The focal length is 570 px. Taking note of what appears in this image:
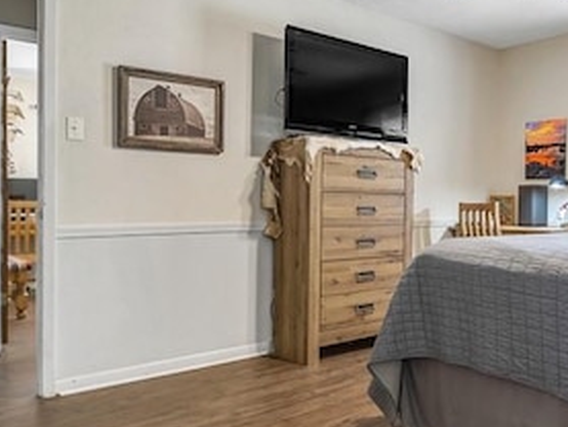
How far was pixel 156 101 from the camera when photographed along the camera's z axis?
3.26 meters

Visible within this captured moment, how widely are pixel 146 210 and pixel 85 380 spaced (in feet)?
2.84

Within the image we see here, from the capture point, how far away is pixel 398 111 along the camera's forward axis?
3.97 meters

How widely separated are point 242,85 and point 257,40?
11.9 inches

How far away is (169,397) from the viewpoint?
3.01 meters

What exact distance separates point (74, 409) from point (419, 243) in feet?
8.34

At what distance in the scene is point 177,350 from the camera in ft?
11.3

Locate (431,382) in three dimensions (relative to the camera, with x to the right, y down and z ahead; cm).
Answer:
(59, 66, 225)

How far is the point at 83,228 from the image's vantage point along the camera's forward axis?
10.3 feet

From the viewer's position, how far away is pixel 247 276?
11.9 feet

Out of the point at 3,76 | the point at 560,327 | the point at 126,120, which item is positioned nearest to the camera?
the point at 560,327

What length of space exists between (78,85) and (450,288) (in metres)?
2.09

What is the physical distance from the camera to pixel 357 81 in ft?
12.2

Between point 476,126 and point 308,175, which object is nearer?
point 308,175

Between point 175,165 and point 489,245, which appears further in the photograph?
point 175,165

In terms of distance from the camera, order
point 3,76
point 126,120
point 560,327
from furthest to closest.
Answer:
point 3,76
point 126,120
point 560,327

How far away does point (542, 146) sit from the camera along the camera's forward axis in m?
4.33

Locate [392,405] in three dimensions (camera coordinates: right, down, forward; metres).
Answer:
(0.46, 0.77, 2.36)

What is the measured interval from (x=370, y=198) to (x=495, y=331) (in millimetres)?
1763

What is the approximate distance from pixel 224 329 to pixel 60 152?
1.30 m

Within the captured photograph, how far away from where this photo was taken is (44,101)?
304cm

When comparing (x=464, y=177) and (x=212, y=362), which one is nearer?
(x=212, y=362)

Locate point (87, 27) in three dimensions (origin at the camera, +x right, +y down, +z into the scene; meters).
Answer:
(-0.93, -0.94, 3.09)
